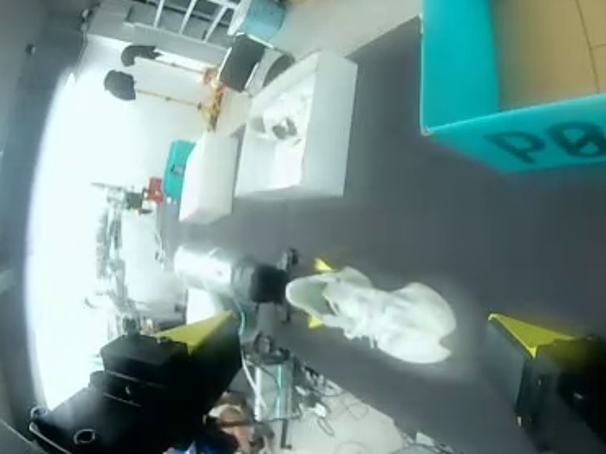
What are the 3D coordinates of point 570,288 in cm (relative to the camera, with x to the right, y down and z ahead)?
(27.7, 7.4, 28.0)

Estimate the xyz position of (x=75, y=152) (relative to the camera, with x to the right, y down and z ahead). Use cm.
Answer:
(-309.1, -86.8, 381.8)

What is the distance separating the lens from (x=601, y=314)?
0.801 ft

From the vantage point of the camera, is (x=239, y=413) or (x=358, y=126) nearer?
(x=358, y=126)

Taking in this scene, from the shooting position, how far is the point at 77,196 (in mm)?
3816

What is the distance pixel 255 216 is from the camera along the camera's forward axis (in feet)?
3.50

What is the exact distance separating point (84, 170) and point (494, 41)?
4754mm

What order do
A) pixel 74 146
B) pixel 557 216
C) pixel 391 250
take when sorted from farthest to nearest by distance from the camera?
pixel 74 146 > pixel 391 250 > pixel 557 216

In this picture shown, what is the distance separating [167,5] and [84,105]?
6.164 ft

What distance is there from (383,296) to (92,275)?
161.8 centimetres

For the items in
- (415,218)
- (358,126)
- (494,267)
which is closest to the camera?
(494,267)

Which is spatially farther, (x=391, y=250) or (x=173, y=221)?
(x=173, y=221)

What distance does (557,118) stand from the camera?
0.638 ft

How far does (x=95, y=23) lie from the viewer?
375.3 centimetres

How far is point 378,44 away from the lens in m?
0.62

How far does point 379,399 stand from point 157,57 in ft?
16.46

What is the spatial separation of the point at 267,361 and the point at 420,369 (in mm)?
1857

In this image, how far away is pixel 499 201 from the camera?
0.37 m

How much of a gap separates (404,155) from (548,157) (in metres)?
0.27

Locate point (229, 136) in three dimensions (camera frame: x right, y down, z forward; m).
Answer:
(-0.302, -0.353, 1.330)

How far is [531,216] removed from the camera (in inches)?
13.05

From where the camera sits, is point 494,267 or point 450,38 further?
point 494,267

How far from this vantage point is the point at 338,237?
0.66 m
